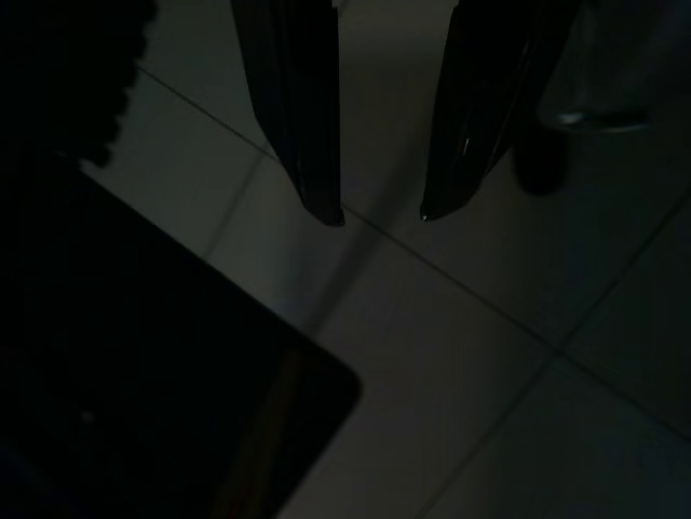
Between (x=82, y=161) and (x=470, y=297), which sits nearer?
(x=470, y=297)

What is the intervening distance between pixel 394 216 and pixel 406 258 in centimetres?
7.5

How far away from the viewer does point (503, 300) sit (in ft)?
2.296

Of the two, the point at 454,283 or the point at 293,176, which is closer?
the point at 293,176

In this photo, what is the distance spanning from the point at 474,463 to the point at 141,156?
2.890ft

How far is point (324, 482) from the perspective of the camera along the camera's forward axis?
2.708 feet

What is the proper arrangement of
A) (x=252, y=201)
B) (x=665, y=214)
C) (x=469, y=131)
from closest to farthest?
1. (x=469, y=131)
2. (x=665, y=214)
3. (x=252, y=201)

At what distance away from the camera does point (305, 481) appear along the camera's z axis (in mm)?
835

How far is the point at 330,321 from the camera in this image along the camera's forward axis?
2.580 feet

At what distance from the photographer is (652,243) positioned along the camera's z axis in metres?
0.634

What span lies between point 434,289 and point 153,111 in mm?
668

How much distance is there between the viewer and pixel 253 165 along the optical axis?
0.813 m

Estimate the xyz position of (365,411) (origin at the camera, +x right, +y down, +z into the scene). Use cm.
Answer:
(3.4, 26.5, 78.6)

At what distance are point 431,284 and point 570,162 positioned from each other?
283 millimetres

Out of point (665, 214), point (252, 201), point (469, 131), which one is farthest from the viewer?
point (252, 201)

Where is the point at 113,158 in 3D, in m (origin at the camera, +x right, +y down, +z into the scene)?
(-0.498, -0.232, 0.908)

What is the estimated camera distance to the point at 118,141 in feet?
2.957

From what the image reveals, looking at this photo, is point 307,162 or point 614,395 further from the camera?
point 614,395

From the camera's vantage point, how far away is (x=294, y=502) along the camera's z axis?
0.847 meters

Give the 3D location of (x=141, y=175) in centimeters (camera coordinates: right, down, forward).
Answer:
(-43.0, -19.1, 89.4)

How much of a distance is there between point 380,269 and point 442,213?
0.655m

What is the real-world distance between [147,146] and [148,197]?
10.5 cm

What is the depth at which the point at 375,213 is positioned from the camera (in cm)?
74.4
